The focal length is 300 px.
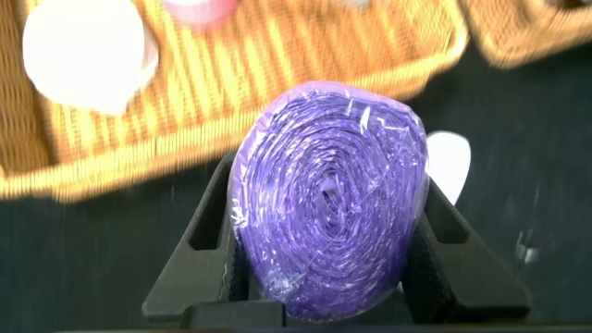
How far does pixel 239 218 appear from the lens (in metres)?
0.08

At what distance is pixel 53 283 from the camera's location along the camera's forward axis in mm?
268

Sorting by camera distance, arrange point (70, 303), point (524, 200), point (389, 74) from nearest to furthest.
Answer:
point (389, 74) < point (70, 303) < point (524, 200)

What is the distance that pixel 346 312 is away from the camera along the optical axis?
83 millimetres

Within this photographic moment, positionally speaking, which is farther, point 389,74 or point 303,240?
point 389,74

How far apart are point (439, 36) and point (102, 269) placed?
0.37 meters

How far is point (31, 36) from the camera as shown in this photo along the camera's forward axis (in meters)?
0.25

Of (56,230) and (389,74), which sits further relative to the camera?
(56,230)

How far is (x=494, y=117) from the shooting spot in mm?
303

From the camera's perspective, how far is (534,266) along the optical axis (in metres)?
0.28

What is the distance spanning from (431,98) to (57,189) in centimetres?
36.9

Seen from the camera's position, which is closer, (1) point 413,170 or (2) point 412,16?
(1) point 413,170

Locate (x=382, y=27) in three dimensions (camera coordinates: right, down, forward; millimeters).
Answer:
(97, -145, 312)

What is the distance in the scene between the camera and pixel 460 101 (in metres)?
0.31

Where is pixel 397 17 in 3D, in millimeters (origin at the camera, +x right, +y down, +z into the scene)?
(112, -155, 310)

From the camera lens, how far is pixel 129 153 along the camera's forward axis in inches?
8.79

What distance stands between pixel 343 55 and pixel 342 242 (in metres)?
0.27

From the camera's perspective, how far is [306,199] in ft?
0.26

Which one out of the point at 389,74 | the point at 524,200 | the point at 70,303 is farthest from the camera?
the point at 524,200

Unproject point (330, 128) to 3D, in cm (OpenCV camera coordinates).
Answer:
(1.0, -1.0, 7.8)

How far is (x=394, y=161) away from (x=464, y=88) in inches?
11.26

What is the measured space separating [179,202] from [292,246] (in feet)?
0.76

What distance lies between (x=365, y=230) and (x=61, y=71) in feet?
0.96
